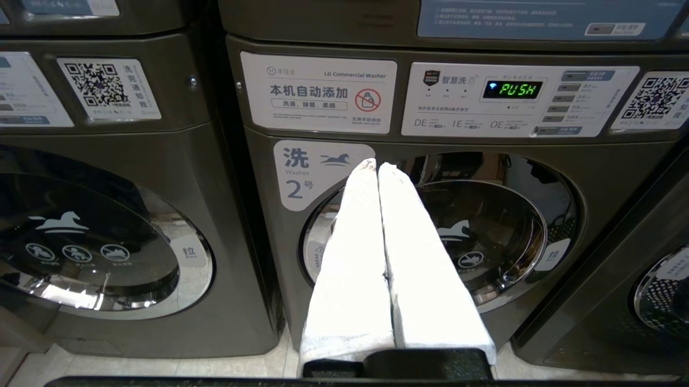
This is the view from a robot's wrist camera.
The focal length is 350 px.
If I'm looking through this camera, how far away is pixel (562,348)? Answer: About 101.8 centimeters from the camera.
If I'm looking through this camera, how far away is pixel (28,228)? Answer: About 68.1 centimeters from the camera.
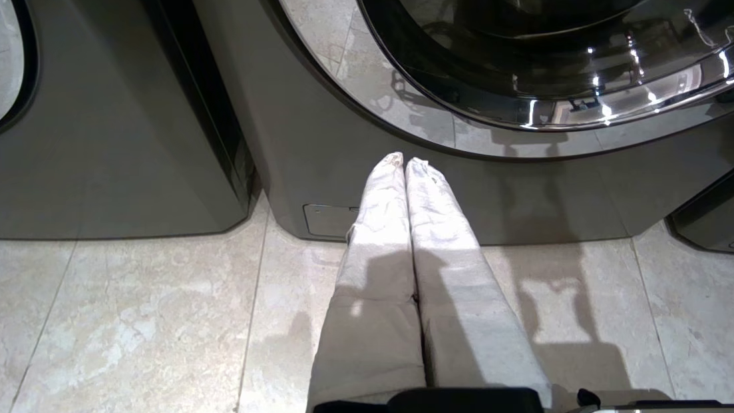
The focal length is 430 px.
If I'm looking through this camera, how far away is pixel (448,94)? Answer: About 42.6 centimeters from the camera.
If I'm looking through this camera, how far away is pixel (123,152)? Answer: About 54.5 centimeters from the camera.
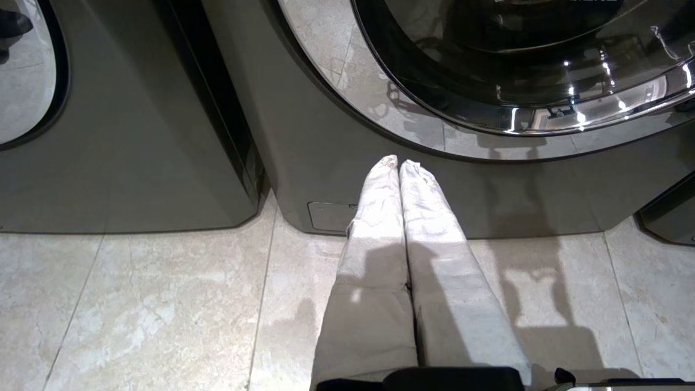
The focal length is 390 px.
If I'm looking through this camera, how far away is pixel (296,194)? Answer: About 64.9 centimeters from the camera.
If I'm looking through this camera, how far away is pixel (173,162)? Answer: About 57.7 centimeters from the camera.
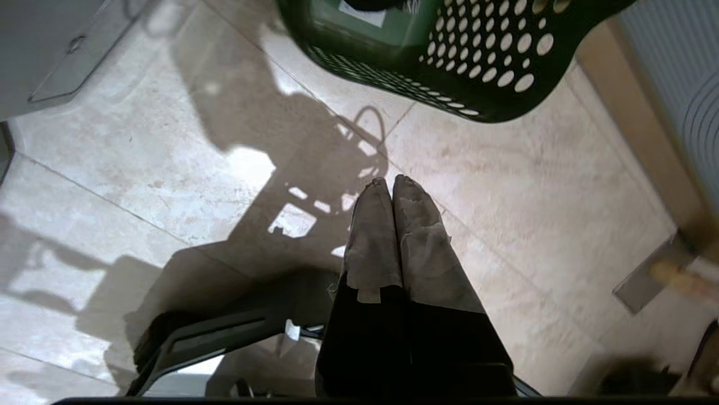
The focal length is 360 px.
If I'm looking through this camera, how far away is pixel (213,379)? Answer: About 45.4 centimeters from the camera.
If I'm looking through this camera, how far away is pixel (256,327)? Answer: About 47.7 centimeters from the camera.
